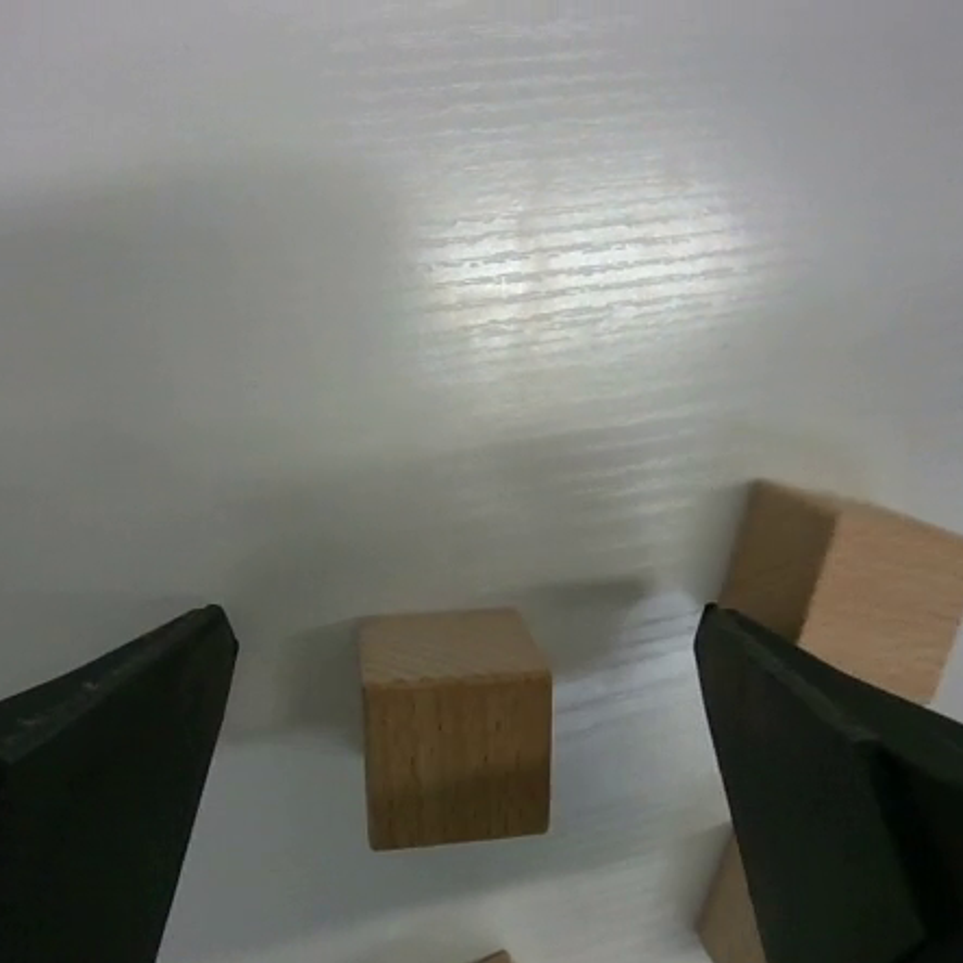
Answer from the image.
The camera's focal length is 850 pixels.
<question>Which side of the small light-brown wooden cube at (866, 585), left or right as the camera sees it, would you poke so that it slides farther from the plain wood block at (455, 683)?</question>
<answer>Left.</answer>
<question>Would a gripper moving from the small light-brown wooden cube at (866, 585) to the plain wood block at (455, 683) need to go rightward in the frame?</question>
<answer>No.</answer>
